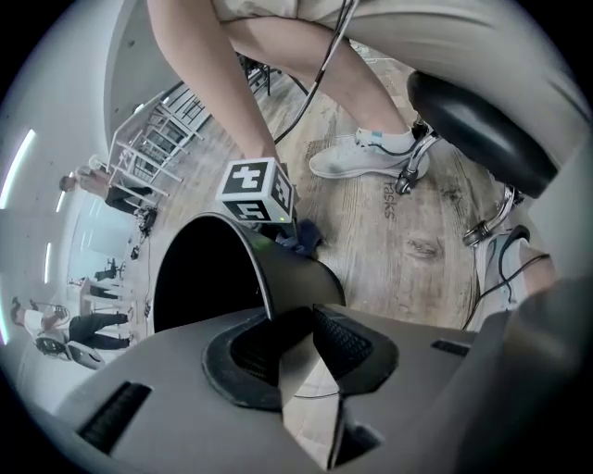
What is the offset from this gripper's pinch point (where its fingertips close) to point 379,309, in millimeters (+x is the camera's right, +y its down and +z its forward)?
(159, 95, 131)

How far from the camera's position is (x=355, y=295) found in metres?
0.271

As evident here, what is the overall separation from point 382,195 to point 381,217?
0.059 meters

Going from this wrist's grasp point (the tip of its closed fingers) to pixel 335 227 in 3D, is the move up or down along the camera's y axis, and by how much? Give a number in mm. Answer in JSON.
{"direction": "up", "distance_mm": 77}

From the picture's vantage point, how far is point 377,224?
0.294 metres

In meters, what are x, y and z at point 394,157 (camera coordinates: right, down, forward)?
(0.210, -0.172, 0.243)

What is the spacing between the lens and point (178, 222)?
0.810 metres

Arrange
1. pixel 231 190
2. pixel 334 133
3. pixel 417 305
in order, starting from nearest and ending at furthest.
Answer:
pixel 231 190 < pixel 417 305 < pixel 334 133

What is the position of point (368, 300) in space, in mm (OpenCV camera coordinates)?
(147, 132, 257)

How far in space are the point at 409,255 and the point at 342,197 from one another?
211mm

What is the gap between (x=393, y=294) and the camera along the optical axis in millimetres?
238

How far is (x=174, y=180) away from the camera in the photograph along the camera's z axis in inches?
53.33

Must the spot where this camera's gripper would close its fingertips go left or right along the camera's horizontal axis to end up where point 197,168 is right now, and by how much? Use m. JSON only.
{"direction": "left", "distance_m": 0.858}

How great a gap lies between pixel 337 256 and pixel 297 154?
40.3 cm

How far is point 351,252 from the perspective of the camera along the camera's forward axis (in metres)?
0.302

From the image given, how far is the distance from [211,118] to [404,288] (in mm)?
3068

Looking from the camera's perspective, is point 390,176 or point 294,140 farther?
point 294,140

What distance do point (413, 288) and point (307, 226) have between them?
0.876ft

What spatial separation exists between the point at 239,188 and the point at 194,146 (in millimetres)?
2228

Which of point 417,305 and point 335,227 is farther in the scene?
point 335,227

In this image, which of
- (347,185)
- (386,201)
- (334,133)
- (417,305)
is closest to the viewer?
(417,305)

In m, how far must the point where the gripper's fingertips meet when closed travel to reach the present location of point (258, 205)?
0.116

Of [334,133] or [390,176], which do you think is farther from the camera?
[334,133]

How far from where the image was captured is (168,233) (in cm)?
86.4

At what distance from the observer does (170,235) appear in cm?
81.8

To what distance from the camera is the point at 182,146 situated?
1.870 meters

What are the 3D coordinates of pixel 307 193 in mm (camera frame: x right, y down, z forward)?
(30, -131, 404)
